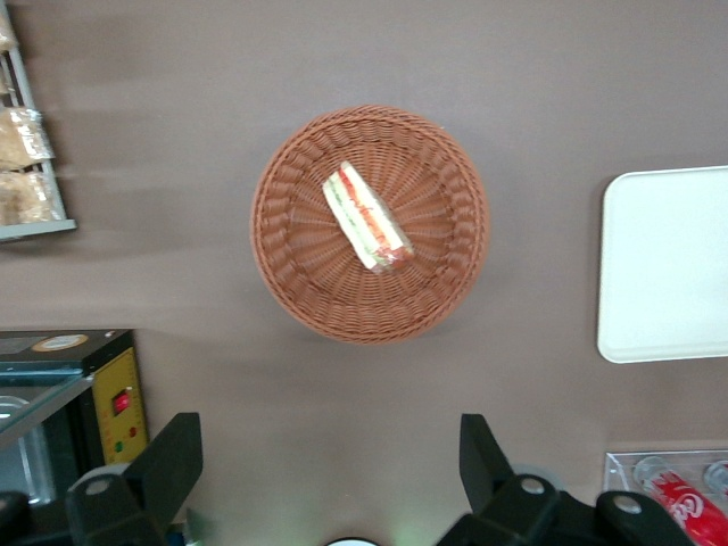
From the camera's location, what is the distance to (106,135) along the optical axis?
575 mm

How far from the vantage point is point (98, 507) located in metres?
0.10

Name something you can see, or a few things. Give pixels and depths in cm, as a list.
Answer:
- basket [291,274]: 58.7 cm

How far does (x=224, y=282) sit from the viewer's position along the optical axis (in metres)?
0.62

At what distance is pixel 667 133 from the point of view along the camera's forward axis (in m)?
0.57

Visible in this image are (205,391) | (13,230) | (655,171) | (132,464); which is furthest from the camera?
(205,391)

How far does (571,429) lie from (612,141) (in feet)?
1.36

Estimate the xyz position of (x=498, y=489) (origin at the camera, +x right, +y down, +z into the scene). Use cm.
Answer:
(3.3, 5.3, 11.1)

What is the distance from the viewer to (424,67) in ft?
1.81

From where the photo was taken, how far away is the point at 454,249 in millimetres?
574

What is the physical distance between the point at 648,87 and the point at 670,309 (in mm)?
301

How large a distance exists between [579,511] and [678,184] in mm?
624

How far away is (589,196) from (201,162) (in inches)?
20.34

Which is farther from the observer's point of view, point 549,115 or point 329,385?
point 329,385

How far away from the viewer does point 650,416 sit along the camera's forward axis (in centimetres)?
65.3

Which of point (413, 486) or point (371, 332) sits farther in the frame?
point (413, 486)

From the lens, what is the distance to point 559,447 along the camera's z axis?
0.67m

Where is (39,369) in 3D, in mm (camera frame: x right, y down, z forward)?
(-384, 105, 513)
